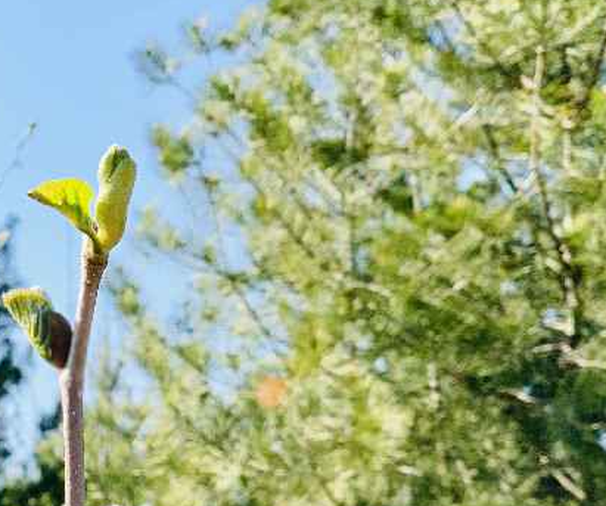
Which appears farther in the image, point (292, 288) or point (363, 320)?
point (292, 288)

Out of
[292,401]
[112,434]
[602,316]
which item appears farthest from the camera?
[112,434]

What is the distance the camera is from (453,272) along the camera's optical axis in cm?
205

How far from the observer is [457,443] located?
7.19 ft

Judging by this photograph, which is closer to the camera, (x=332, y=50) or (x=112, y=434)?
(x=332, y=50)

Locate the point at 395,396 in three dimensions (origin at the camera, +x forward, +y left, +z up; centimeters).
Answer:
(218, -21, -32)

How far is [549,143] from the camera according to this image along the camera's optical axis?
204cm

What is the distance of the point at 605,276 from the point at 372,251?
55cm

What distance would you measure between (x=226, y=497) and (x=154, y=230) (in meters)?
0.76

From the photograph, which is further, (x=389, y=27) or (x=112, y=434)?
(x=112, y=434)

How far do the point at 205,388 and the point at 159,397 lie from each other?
0.51ft

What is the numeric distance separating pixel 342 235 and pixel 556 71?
64cm

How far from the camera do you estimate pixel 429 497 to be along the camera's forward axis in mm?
2325

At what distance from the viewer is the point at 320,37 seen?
2.67 metres

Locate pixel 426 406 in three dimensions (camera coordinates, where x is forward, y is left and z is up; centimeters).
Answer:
(221, -28, -35)

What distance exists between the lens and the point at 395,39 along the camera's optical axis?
2350 mm

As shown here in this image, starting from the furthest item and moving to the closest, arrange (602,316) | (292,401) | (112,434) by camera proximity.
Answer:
(112,434), (292,401), (602,316)

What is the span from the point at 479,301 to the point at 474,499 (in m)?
0.42

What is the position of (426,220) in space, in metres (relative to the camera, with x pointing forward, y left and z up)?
(2.00, -0.25, 0.07)

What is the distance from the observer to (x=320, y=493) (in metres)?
2.35

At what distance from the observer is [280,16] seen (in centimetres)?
265

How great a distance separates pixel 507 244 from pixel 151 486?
1392 mm

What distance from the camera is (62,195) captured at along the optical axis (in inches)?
12.1
